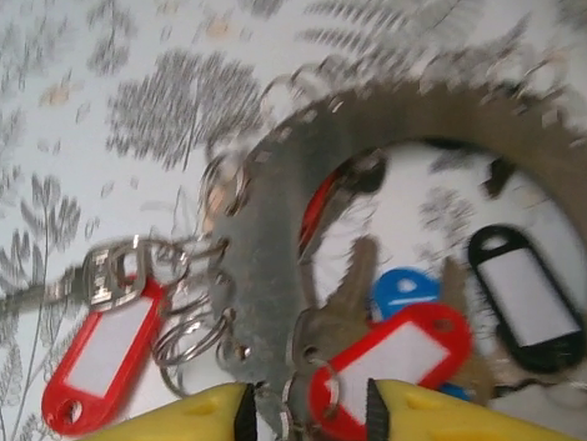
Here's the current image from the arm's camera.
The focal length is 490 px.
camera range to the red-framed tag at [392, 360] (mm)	126
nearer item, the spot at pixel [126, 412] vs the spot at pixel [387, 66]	spot at pixel [126, 412]
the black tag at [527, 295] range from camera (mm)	140
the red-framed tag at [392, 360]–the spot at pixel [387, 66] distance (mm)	123
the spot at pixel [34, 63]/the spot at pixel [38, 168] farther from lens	spot at pixel [34, 63]
